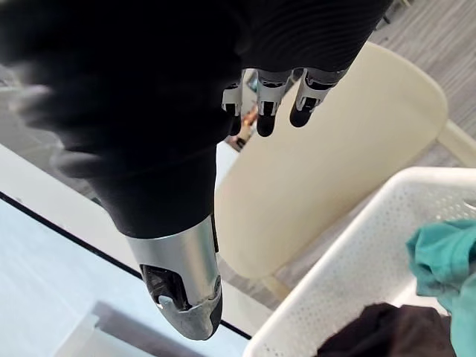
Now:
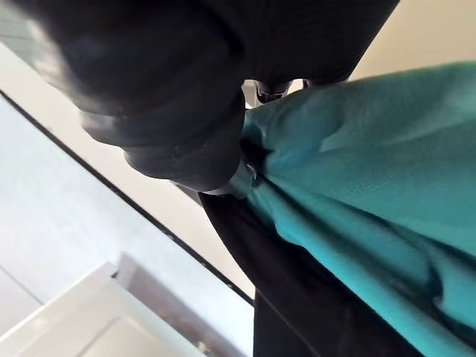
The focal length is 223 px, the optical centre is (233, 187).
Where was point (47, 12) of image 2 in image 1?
on the gripper
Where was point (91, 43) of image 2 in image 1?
on the gripper
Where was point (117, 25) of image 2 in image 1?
on the gripper
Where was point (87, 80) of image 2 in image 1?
on the gripper
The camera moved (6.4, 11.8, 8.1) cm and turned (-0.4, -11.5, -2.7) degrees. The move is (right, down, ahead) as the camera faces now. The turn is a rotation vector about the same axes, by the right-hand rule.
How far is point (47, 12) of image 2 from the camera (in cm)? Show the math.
Match in image 1: it moves with the camera, so can't triangulate
Estimated depth ≈ 2.9 cm
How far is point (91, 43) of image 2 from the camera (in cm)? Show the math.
Match in image 1: it moves with the camera, so can't triangulate
Estimated depth ≈ 3.4 cm
